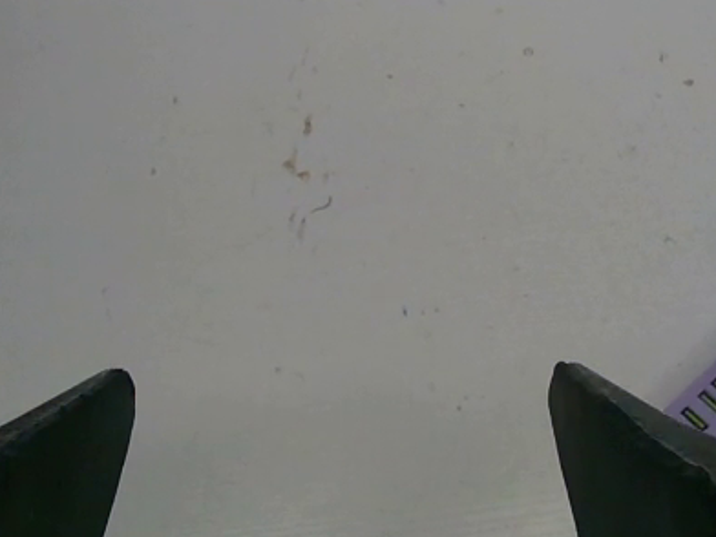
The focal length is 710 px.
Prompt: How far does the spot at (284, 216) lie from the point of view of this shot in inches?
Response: Approximately 17.6 inches

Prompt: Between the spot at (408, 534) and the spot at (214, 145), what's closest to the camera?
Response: The spot at (408, 534)

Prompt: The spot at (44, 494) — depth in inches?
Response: Approximately 4.3 inches

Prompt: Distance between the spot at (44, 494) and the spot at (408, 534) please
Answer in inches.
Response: Approximately 10.5 inches

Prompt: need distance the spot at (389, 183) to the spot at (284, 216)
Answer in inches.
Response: Approximately 2.7 inches

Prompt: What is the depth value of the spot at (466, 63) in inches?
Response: Approximately 19.4 inches

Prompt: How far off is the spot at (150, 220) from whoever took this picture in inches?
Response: Approximately 18.1 inches

